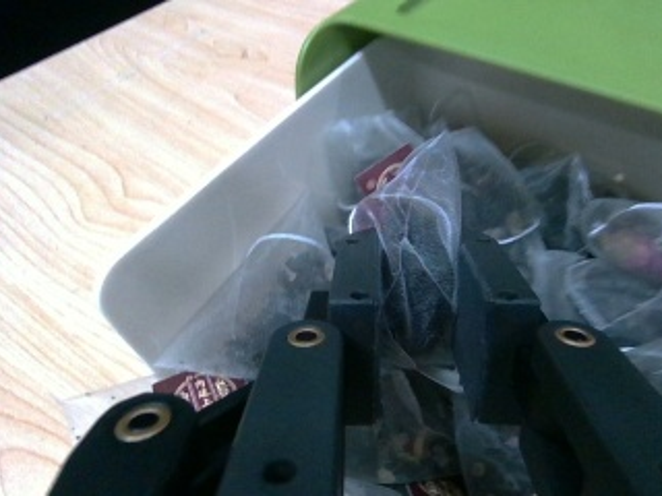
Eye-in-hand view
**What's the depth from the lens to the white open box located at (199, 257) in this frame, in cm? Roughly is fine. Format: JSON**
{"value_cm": 11}

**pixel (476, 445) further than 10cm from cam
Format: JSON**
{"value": false}

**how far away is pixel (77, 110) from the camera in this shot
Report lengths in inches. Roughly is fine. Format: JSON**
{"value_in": 13}

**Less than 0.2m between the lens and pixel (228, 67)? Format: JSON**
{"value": false}

